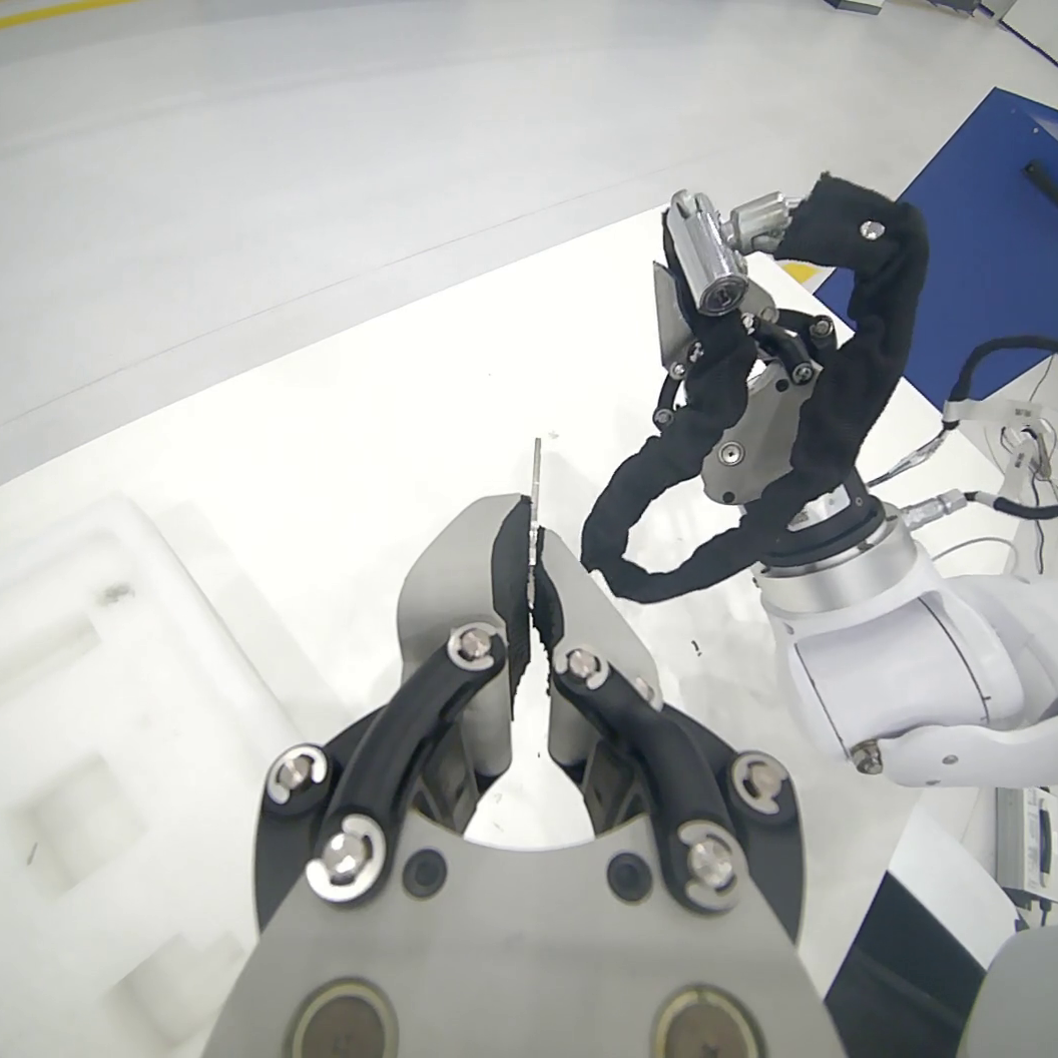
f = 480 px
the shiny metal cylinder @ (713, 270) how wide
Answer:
0.017 m
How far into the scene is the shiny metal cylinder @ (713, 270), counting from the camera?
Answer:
0.166 m
